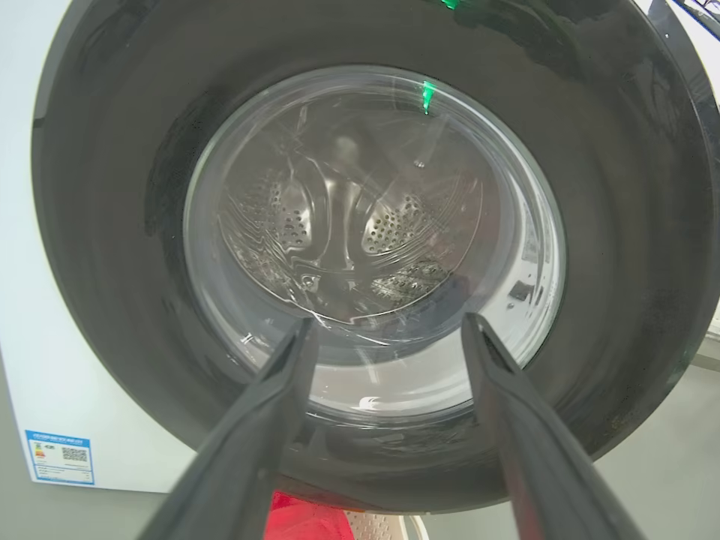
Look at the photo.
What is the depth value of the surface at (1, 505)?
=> 0.446 metres.
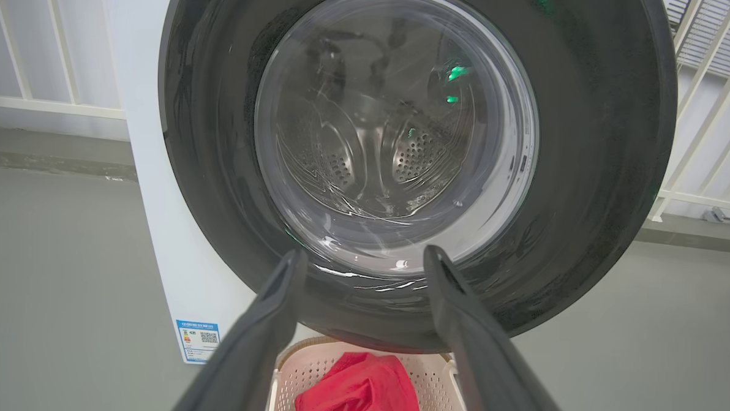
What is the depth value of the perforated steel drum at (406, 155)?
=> 0.394 metres.
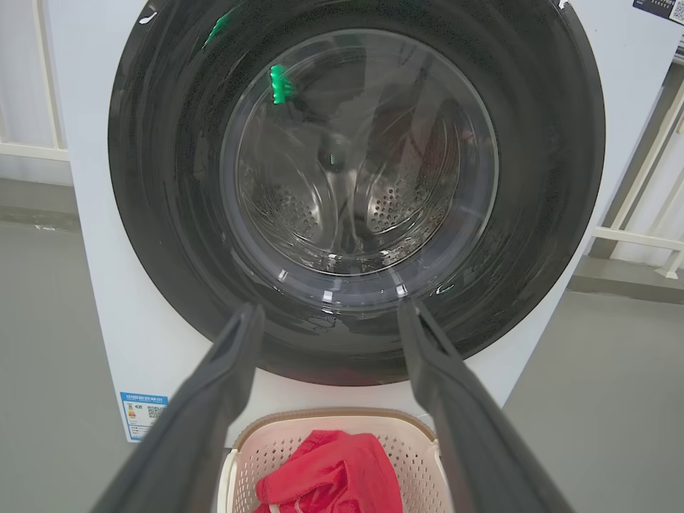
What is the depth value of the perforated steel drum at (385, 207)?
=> 0.402 metres.
